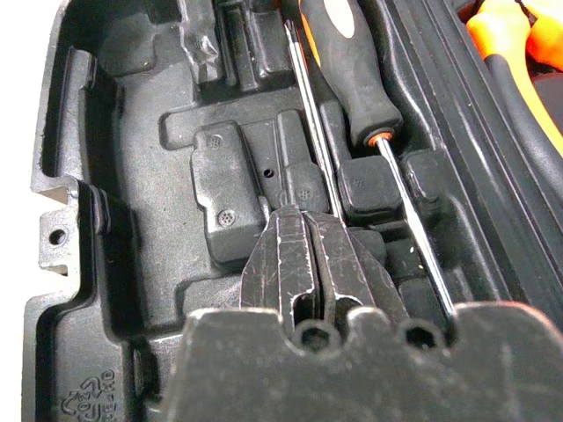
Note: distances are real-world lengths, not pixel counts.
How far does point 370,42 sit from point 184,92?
0.079 metres

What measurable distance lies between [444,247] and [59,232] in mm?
121

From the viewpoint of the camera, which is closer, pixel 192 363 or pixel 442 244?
pixel 192 363

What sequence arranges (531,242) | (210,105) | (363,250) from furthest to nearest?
1. (210,105)
2. (531,242)
3. (363,250)

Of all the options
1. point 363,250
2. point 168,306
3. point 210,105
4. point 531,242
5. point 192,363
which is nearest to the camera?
point 192,363

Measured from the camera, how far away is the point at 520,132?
0.356 feet

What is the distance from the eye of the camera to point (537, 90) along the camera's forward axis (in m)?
0.122

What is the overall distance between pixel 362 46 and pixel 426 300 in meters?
0.091

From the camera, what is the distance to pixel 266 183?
0.125 meters

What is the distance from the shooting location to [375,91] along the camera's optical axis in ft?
0.403

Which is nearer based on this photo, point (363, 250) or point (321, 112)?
point (363, 250)

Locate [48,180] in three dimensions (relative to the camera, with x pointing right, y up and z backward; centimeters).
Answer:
(-7.6, 0.9, -11.5)

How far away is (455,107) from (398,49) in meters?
0.032

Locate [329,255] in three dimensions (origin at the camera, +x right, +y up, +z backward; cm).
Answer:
(1.0, -1.0, -7.1)

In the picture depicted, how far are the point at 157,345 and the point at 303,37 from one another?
0.433ft

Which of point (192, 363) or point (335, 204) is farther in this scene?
point (335, 204)

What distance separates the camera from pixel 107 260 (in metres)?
0.112

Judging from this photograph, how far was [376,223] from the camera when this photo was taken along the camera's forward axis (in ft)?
0.373

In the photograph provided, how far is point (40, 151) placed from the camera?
0.389ft

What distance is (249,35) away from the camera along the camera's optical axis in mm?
153

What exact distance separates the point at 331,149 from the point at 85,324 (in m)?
0.095

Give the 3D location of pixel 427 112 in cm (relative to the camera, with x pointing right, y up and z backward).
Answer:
(5.0, 3.2, -11.8)

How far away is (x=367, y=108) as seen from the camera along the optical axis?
0.121 m
